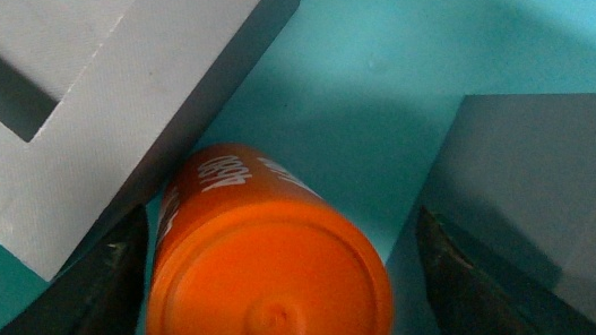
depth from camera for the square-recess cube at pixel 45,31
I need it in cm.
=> About 9.9 cm.
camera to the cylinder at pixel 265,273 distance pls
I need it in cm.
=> About 7.2 cm from the camera.
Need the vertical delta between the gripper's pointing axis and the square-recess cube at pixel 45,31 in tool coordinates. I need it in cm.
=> A correction of 3.6 cm up.
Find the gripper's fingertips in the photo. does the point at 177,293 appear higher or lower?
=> In the photo, the point at 177,293 appears lower than the gripper's fingertips.
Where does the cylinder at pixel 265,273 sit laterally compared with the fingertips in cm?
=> That's 0.3 cm left.
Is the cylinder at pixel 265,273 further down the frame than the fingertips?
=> Yes.
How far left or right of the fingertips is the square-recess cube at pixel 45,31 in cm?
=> Something like 5.0 cm left.
